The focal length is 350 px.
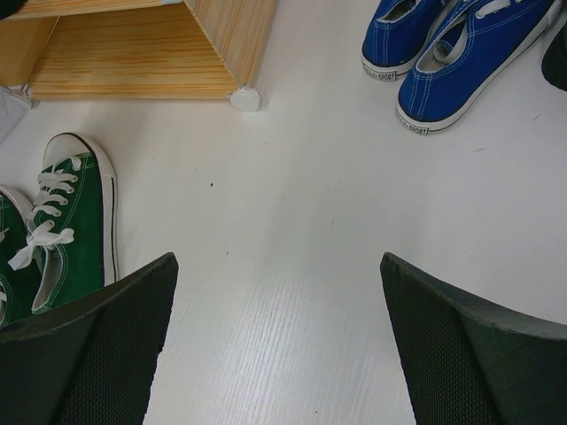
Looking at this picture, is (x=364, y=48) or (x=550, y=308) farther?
(x=364, y=48)

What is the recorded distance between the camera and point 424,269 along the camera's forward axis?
12.76 inches

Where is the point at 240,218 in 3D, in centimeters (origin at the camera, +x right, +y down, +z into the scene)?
(-4.7, 0.6, 39.5)

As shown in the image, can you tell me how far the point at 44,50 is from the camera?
575mm

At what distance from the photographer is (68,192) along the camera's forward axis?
1.349 ft

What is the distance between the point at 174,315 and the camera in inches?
14.91

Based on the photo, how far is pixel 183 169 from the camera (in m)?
0.439

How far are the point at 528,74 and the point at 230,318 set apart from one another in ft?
1.311

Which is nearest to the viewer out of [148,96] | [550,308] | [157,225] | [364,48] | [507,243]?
[550,308]

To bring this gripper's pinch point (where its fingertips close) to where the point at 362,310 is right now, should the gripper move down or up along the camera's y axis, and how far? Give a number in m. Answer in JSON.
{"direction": "down", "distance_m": 0.071}

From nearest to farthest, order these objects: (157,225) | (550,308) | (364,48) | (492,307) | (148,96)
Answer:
1. (492,307)
2. (550,308)
3. (364,48)
4. (157,225)
5. (148,96)

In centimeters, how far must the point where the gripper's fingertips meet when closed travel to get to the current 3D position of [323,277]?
20.8

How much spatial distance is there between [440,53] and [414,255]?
19.4 cm

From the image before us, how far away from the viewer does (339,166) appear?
1.251ft

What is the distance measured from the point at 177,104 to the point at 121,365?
437 mm

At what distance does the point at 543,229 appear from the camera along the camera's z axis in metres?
0.307

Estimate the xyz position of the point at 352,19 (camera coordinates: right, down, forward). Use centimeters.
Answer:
(9.0, -25.0, 44.1)

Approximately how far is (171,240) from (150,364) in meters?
0.305

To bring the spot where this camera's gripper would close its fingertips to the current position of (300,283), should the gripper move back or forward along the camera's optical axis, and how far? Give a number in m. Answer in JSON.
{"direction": "forward", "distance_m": 0.203}

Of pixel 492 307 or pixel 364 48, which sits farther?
pixel 364 48

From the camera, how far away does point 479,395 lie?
7.5cm

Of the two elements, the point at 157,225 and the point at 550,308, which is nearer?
the point at 550,308

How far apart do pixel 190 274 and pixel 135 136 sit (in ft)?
0.726

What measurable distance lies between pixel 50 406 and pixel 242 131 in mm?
390

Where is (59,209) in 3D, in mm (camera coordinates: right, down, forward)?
(-257, -5, 396)

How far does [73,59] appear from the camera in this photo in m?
0.550

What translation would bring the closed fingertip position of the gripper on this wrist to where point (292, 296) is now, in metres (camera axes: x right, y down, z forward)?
(0.013, 0.063, 0.201)
